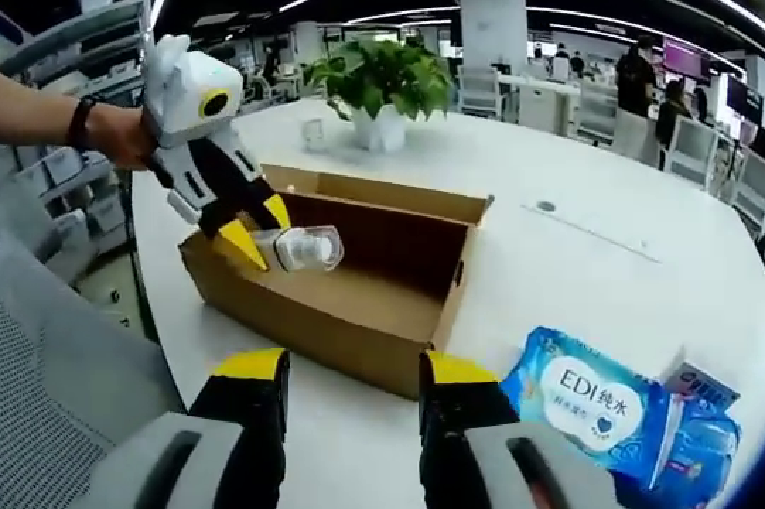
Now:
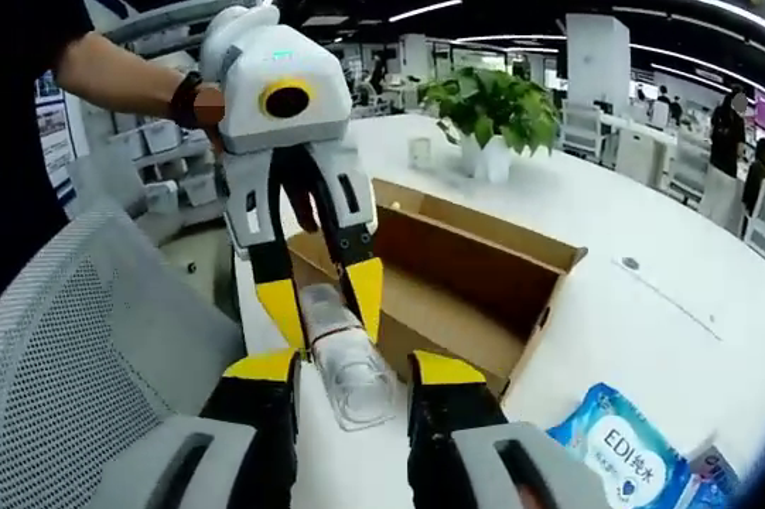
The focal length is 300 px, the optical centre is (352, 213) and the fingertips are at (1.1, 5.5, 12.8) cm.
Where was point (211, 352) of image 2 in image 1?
[139, 378]
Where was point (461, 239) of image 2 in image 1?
[361, 210]
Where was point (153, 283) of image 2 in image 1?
[71, 319]
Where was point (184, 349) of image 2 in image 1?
[111, 381]
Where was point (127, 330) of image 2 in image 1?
[52, 370]
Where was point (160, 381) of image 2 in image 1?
[95, 417]
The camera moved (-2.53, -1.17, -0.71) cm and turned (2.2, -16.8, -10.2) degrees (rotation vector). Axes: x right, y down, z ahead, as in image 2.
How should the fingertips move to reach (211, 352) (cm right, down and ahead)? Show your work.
In image 1: (139, 378)
Lens distortion: too large to triangulate
Depth by eye: about 27.5 cm
Right of the camera: about -15.4 cm
Down from the camera: about 15.2 cm
From the fingertips = (right, down, depth) - fingertips = (-15.4, 15.2, 27.5) - (1.1, 5.5, 12.8) = (-16.5, 9.7, 14.7) cm
Is that point where the fingertips would close? no
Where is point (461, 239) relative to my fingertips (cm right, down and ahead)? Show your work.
In image 1: (361, 210)
Lens distortion: too large to triangulate
Depth by eye: about 34.3 cm
Right of the camera: about 13.1 cm
Down from the camera: about 3.1 cm
From the fingertips = (right, down, depth) - fingertips = (13.1, 3.1, 34.3) - (1.1, 5.5, 12.8) = (12.0, -2.4, 21.5) cm
Is that point where the fingertips would close? no
